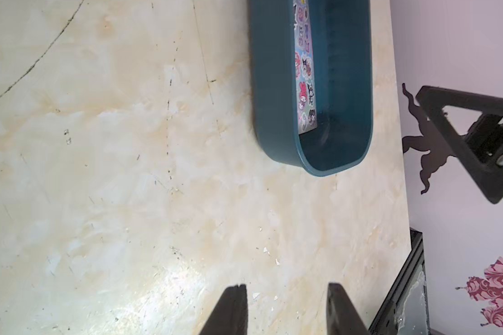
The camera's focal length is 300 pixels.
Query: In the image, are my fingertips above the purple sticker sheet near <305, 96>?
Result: No.
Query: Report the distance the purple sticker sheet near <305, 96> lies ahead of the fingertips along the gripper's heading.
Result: 282 millimetres.
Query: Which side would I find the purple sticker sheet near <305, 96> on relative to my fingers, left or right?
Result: right
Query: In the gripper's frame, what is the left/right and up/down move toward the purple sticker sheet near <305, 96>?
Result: 31 millimetres to the right / 41 millimetres down.
